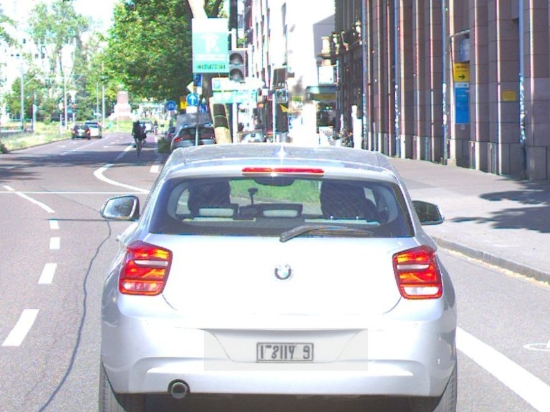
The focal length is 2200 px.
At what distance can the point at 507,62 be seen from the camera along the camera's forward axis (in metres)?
57.4

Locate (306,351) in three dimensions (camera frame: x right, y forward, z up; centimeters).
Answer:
(14, 999, -66)

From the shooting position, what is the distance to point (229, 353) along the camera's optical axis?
9972 millimetres

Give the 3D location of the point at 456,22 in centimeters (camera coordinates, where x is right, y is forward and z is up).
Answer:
(568, 6862, 572)

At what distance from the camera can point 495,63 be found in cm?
5748

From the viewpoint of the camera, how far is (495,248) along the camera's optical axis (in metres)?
25.8

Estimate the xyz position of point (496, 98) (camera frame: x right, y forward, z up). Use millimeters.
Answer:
(5801, 57544, 2803)

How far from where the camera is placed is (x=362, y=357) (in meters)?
9.96

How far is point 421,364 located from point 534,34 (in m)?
44.3

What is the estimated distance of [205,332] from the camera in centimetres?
1006

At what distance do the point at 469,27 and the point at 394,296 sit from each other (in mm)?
53511

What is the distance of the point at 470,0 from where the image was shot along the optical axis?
63.0 meters

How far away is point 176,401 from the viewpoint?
1010cm

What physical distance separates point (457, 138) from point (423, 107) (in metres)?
9.75

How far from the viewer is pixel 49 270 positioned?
2272cm
